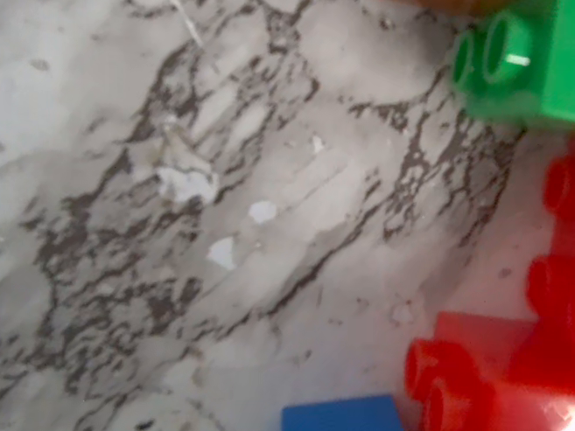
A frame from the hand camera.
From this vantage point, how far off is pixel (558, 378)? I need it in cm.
Roughly 7.5 cm.

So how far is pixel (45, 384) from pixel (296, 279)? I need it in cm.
Best guess: 4.1 cm.

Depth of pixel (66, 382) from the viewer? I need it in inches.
Looks like 4.1 in.

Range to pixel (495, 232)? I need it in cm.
The depth is 10.1 cm.

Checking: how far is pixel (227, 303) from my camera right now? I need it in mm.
About 103 mm from the camera.

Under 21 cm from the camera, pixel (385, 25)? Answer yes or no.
yes

